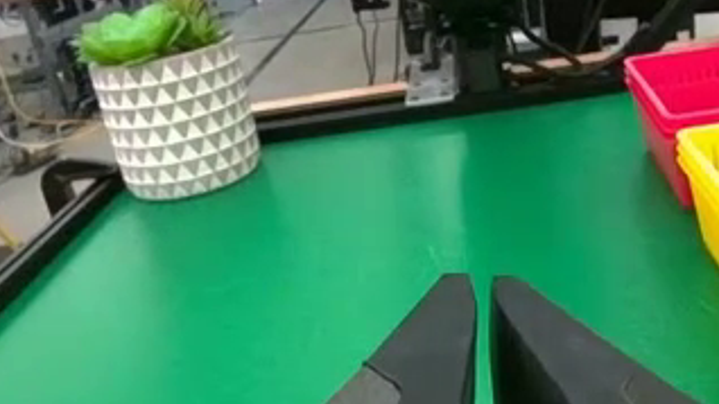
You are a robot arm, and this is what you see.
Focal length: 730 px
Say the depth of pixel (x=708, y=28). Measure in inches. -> Estimated at 36.4 inches.
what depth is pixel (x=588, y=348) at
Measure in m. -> 0.078 meters, roughly.
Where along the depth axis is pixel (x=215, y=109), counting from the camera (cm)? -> Somewhere near 66.4 centimeters.
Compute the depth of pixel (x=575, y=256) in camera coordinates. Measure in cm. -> Close to 44.5 centimeters.
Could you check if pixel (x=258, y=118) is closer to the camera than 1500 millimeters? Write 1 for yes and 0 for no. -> 1
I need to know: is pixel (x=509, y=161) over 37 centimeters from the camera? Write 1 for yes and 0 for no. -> 1
